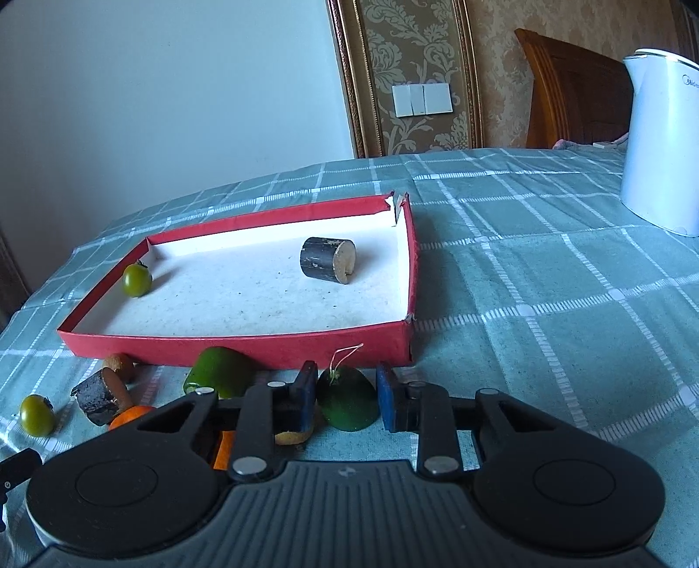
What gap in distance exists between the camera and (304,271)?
260 millimetres

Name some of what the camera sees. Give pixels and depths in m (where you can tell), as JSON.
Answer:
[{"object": "red tray", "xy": [236, 344], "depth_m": 0.179}, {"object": "small green fruit", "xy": [137, 279], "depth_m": 0.288}, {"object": "white electric kettle", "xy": [664, 144]}, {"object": "green cut fruit", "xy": [220, 372], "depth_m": 0.168}, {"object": "dark green fruit", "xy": [347, 401], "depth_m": 0.140}]

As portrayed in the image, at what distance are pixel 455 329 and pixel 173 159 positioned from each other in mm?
865

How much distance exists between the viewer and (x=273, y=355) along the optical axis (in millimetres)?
182

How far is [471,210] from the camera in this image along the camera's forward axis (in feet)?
1.124

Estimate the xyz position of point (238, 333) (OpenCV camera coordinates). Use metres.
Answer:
(-0.080, 0.031, 0.232)

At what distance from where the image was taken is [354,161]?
0.587 m

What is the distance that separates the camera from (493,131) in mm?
891

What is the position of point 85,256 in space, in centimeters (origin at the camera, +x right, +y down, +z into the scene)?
(-50.8, -6.8, 48.6)

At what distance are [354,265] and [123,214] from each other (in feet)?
2.845

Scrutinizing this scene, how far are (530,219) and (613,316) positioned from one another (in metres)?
0.161

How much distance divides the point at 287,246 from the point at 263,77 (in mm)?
649

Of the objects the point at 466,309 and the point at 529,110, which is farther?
the point at 529,110

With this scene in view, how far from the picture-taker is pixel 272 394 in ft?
0.299

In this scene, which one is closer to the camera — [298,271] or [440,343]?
[440,343]

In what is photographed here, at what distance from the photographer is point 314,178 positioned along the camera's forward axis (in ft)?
1.752

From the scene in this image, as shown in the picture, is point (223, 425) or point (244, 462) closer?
point (244, 462)

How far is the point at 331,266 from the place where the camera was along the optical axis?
242 mm
